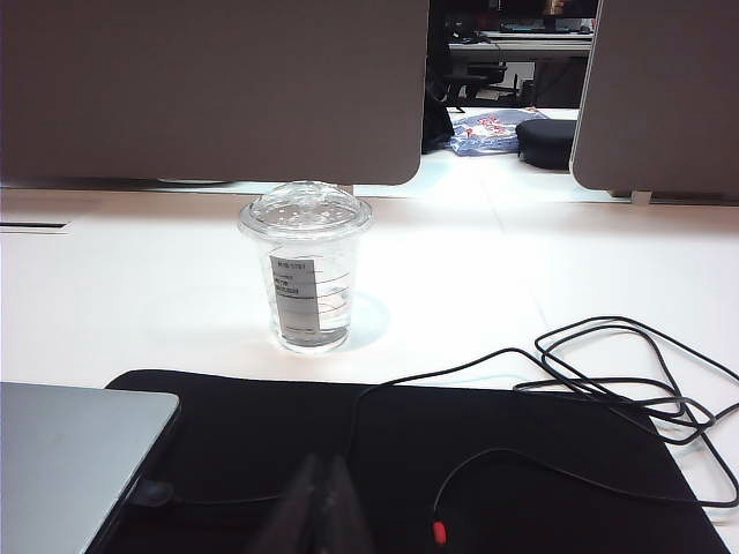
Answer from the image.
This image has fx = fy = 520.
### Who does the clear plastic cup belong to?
Can't tell from the photo

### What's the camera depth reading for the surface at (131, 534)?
25.6 centimetres.

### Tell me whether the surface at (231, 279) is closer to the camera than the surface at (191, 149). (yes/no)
Yes.

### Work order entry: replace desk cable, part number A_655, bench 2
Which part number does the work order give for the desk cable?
The work order gives part number A_655 for the desk cable.

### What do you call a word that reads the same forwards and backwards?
A palindrome

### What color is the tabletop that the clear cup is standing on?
White

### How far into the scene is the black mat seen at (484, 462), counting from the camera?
30.3 centimetres.

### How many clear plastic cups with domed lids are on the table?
One

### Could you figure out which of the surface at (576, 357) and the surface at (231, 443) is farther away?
The surface at (576, 357).

